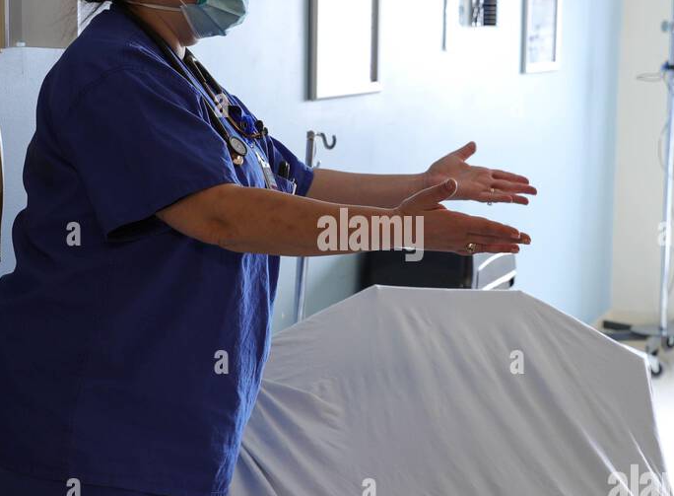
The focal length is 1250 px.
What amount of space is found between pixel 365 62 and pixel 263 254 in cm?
166

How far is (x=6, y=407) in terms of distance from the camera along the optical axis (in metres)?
1.64

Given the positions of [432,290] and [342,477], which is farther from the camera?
[432,290]

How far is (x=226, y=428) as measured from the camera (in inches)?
63.8

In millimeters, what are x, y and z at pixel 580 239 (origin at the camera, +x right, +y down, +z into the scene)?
(1032, -37, 5246)

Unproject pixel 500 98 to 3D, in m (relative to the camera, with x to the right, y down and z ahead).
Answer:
(0.56, -0.51, 4.24)

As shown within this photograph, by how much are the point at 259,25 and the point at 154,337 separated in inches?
51.6

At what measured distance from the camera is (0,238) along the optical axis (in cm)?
202

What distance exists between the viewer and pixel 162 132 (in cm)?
153

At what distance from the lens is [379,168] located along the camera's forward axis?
132 inches

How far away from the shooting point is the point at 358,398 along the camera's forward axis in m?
2.10

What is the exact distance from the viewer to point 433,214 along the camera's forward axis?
1569 millimetres

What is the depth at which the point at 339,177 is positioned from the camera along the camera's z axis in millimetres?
2069

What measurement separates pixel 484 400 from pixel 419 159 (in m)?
1.63

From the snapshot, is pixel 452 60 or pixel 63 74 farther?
pixel 452 60

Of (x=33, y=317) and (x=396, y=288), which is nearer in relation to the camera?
(x=33, y=317)

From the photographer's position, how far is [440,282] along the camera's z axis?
321 cm

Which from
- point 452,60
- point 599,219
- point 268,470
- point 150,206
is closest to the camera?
point 150,206

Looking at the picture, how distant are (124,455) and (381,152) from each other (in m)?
1.91

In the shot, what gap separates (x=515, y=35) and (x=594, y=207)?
133 cm

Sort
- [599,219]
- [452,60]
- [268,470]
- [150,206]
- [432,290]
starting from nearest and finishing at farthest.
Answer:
[150,206], [268,470], [432,290], [452,60], [599,219]

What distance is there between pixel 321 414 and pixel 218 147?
648mm

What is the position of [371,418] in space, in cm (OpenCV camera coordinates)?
(6, 28, 205)
